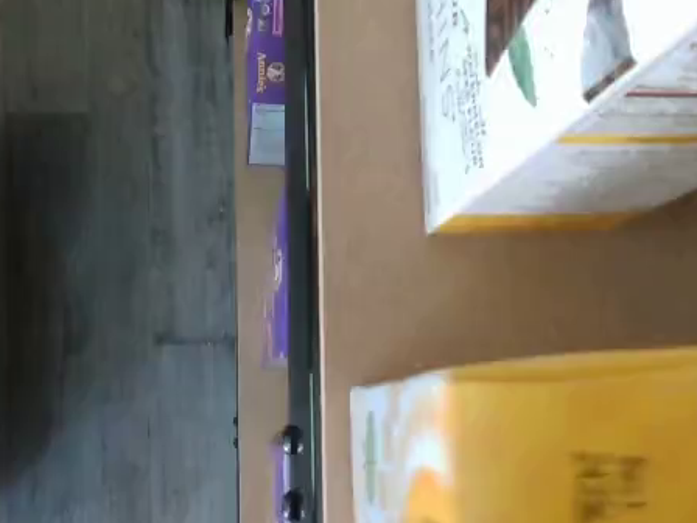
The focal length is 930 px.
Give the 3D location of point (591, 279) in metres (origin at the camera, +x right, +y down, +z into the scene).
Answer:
(0.068, 0.005, 0.266)

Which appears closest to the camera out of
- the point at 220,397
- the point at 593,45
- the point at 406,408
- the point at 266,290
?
the point at 593,45

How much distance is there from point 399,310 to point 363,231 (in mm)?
24

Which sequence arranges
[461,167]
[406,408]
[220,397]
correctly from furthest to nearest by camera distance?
[220,397] > [461,167] > [406,408]

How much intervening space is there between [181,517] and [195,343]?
17.7 cm

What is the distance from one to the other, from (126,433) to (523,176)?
0.826 metres

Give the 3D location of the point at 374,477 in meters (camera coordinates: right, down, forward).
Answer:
(0.006, 0.048, 0.210)

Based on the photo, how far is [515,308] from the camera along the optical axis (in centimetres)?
26.2

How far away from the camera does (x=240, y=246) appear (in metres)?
0.938

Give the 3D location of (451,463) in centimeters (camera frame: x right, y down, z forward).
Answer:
(1.5, 3.0, 13.9)

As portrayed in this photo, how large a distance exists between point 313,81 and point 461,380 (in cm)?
15.1

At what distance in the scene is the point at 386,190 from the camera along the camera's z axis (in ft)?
0.858

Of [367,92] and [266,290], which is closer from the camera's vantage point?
[367,92]

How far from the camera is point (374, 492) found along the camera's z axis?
21.1 centimetres

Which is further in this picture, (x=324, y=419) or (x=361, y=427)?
(x=324, y=419)

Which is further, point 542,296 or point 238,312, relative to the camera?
point 238,312

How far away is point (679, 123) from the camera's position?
161 mm

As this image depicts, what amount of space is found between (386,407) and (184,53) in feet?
2.940

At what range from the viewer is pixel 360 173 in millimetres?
261

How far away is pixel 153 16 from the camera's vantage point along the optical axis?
3.384 feet

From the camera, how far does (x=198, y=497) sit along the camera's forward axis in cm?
95.5

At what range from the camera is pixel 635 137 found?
0.553 feet

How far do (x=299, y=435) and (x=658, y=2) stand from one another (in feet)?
0.657
